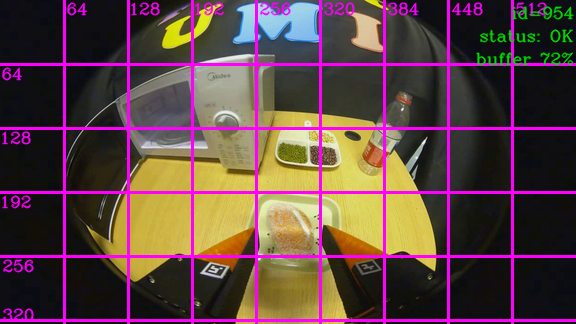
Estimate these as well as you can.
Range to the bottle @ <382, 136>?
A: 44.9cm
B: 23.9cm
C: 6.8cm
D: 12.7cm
B
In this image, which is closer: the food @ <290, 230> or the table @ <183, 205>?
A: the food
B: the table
A
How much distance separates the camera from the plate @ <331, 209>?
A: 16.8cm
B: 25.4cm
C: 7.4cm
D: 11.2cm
B
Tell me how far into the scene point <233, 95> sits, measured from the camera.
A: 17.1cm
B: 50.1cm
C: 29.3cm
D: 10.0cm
A
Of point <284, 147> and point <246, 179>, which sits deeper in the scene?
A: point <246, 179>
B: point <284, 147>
B
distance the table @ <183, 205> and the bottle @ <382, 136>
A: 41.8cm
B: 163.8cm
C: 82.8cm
A
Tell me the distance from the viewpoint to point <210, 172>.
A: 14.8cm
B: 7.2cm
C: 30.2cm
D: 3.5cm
C
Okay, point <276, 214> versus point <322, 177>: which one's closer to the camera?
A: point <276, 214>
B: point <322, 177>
A
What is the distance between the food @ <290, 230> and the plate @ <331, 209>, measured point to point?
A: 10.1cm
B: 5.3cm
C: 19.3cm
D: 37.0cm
A
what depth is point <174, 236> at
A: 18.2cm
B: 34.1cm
A
